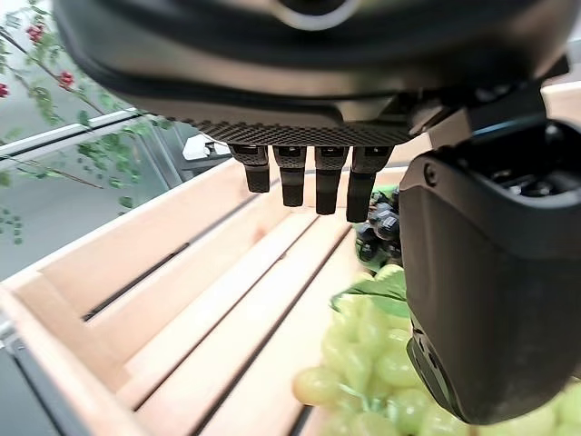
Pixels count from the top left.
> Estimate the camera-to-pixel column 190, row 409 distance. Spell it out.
Eight inches
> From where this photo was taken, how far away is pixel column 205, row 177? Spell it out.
Fourteen inches
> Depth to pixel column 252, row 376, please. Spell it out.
Eight inches
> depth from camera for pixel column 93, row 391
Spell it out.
Five inches
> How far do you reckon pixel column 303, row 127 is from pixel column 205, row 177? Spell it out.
Twelve inches
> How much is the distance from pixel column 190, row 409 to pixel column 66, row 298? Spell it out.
Six inches
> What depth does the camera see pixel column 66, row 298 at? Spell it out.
Ten inches
